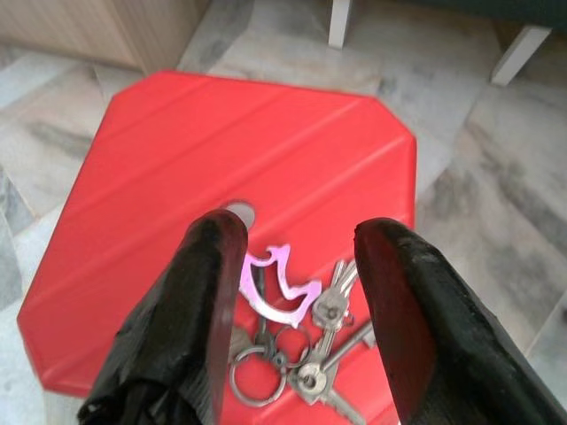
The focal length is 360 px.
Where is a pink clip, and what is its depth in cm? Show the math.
Position in the image: (310, 289)
Edges: (254, 257), (304, 315)
Apparent size = √((304 − 254)² + (315 − 257)²) = 77 px
True size ≈ 4.9 cm
Depth = focal length × true size ÷ apparent size = 360 × 4.9 ÷ 77 = 22.9 cm
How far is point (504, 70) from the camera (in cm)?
80.7
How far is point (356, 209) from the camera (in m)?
0.249
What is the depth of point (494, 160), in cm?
76.6
